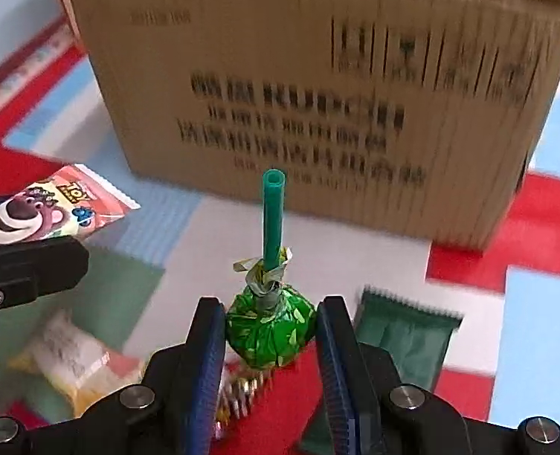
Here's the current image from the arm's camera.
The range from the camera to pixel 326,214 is 0.260 meters.
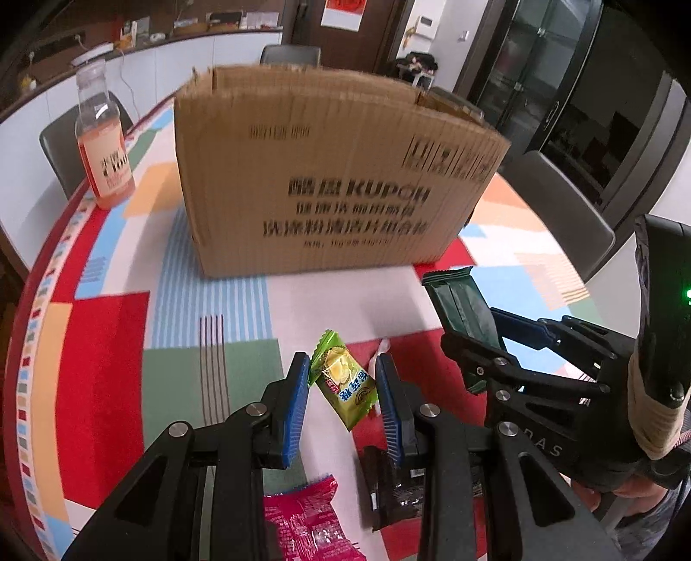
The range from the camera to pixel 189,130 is 0.098 meters.
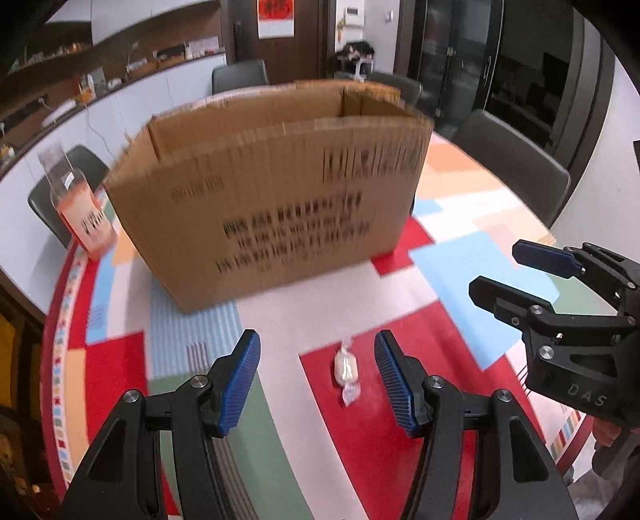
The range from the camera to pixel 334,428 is 0.159 meters.
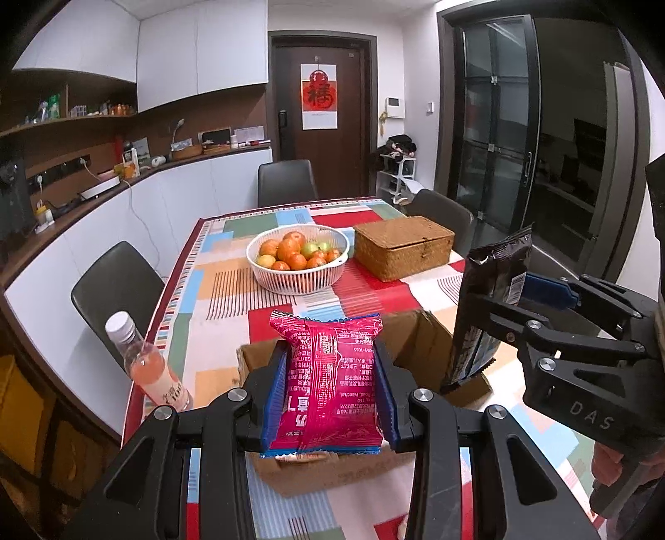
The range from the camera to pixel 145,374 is 0.253 meters.
